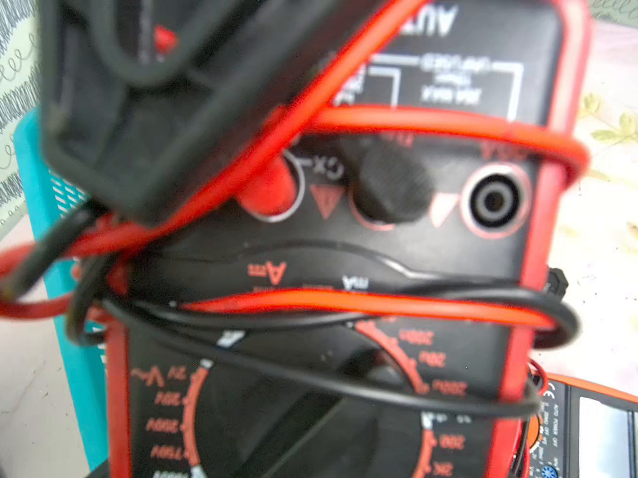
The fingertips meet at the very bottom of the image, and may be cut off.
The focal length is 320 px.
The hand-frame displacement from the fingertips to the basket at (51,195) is 0.206 m left, 0.025 m up and 0.211 m forward.
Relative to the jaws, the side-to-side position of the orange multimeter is 0.195 m right.
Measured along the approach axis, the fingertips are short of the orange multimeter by 0.077 m.
